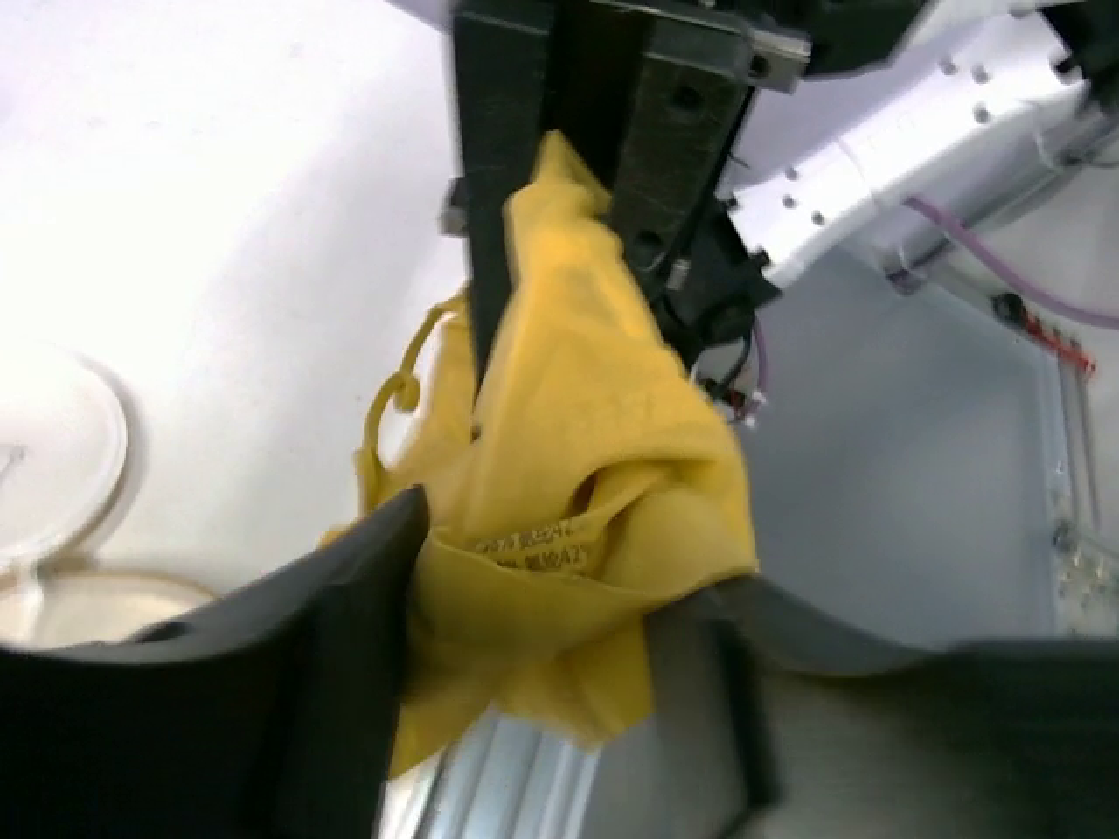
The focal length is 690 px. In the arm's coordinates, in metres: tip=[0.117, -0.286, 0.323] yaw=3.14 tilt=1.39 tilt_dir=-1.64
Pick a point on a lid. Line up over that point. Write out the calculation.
Lid: pixel (63, 429)
Where the gripper would land: (529, 505)
Offset right in the picture: about -0.197 m
Offset up in the picture: about 0.132 m
Picture right, in the arm's axes = (cos(yaw), sin(yaw)) = (cos(3.14), sin(3.14)) = (-1.000, 0.002)
Picture up, in the arm's axes = (-sin(yaw), cos(yaw)) = (-0.002, -1.000)
Move = offset right * picture right + offset up * picture up = -0.197 * (-1.000, 0.002) + 0.132 * (-0.002, -1.000) = (0.197, -0.132) m
New position = tip + move = (0.117, -0.286) + (0.197, -0.132) = (0.314, -0.418) m
Length of the move = sqrt(0.197^2 + (-0.132)^2) = 0.237 m
Lined up before moving (within 0.02 m)? 0.237 >= 0.02, so no
